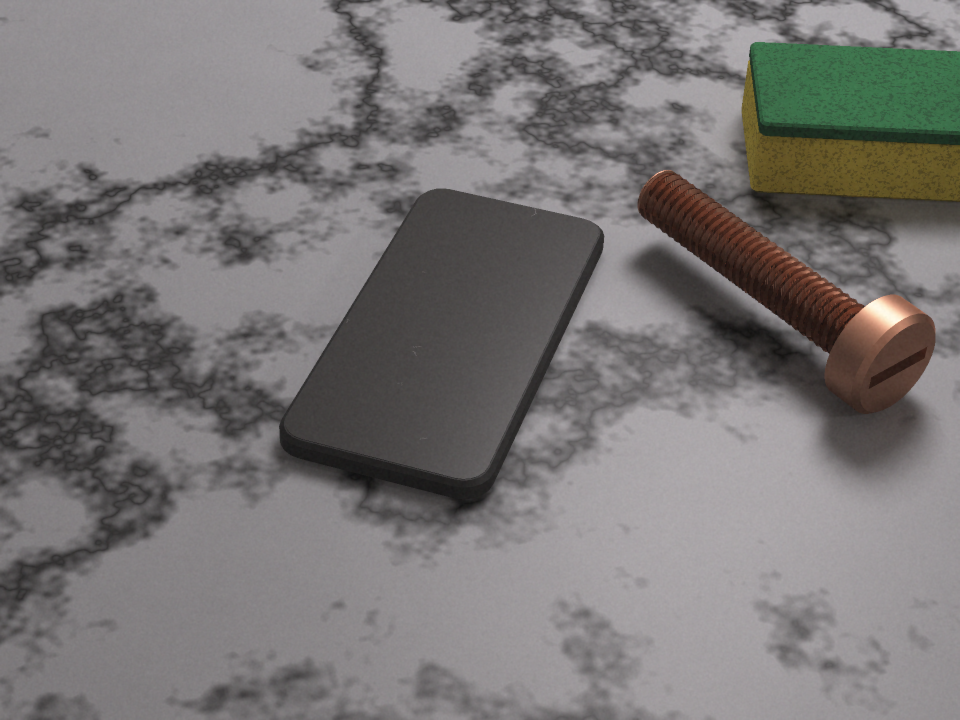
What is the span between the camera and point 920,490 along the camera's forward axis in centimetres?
60.0

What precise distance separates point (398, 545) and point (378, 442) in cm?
3.8

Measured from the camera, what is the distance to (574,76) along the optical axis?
2.546 feet

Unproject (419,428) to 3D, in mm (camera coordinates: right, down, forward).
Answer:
(-19, 21, 602)

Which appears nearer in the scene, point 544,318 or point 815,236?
point 544,318

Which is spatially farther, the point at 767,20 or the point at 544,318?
the point at 767,20

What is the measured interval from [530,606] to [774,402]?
0.123 meters

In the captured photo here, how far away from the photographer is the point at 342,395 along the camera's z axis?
61.3 centimetres

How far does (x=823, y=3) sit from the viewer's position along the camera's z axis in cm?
82.7

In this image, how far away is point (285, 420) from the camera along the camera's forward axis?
1.980ft

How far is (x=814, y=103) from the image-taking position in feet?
2.322

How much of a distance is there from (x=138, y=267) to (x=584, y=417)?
169mm

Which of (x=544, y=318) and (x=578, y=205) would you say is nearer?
(x=544, y=318)

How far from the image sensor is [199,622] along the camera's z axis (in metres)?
0.550

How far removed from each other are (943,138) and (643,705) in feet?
0.890

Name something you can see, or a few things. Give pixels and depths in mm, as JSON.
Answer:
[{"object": "phone", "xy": [445, 344], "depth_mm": 634}]

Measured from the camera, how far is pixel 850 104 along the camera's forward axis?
70.8cm

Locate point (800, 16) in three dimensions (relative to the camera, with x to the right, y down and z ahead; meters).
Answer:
(0.136, -0.146, 0.818)
